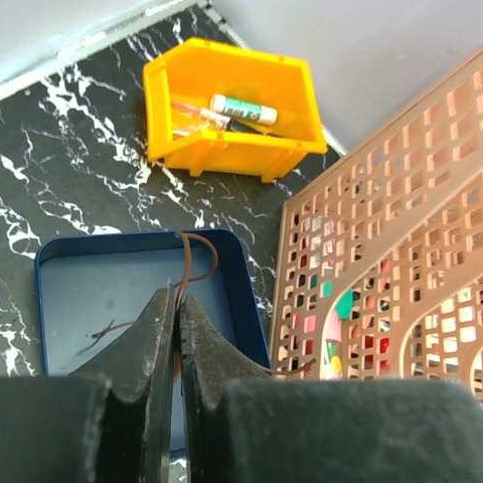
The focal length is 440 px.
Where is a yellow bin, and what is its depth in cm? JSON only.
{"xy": [206, 67], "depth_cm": 47.7}
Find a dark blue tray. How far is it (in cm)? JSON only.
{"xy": [103, 272], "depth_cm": 40.9}
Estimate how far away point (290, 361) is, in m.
0.39
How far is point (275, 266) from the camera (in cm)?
47.7
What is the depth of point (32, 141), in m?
0.43
